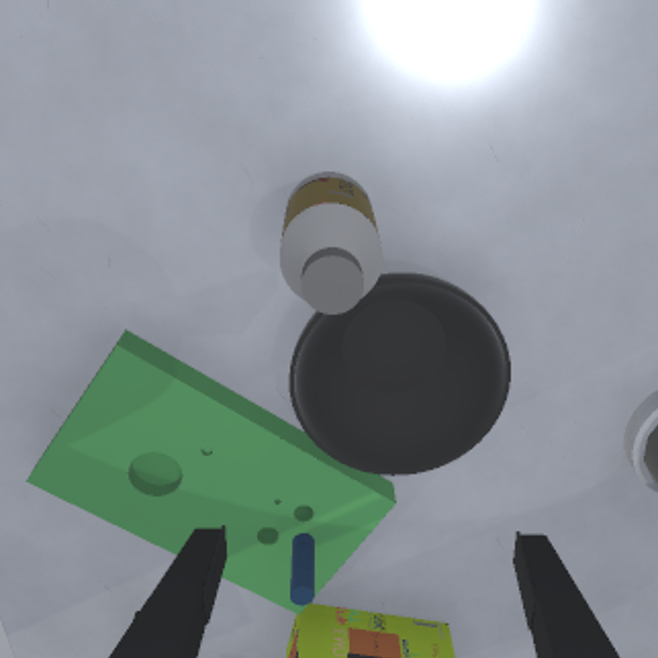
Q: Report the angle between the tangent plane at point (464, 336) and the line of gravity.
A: 45°
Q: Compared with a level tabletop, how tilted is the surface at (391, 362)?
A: 0°
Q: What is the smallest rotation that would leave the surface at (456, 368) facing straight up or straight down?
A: 42°
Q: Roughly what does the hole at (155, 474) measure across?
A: 4 centimetres
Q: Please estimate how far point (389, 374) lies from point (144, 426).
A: 17 centimetres
